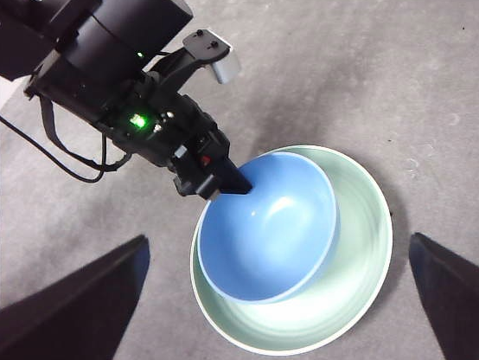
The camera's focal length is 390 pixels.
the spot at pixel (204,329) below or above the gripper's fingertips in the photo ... Below.
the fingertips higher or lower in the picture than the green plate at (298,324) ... Higher.
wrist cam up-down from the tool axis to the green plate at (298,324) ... Down 19.2 cm.
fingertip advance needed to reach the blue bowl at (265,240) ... 22.0 cm.
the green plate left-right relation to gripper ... Right.
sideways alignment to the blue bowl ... Left 1.4 cm.
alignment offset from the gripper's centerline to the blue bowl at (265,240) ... Left 1.4 cm, down 14.5 cm.
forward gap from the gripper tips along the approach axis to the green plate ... 16.1 cm.
